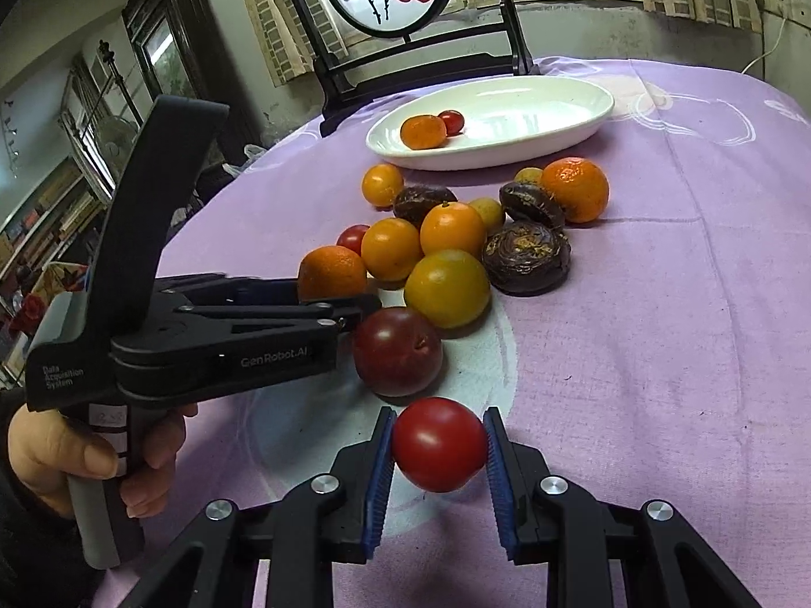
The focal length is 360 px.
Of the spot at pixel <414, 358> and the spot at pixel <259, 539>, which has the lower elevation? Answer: The spot at pixel <414, 358>
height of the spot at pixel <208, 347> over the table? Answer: 8.1 centimetres
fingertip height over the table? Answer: 1.5 centimetres
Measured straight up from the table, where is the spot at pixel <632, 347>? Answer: 0.0 centimetres
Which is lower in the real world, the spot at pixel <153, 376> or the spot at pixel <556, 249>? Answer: The spot at pixel <556, 249>
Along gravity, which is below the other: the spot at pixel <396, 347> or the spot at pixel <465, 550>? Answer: The spot at pixel <465, 550>
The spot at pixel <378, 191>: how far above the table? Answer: 1.6 centimetres
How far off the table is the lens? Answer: 13.4 centimetres
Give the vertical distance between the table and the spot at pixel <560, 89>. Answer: 1.8 centimetres
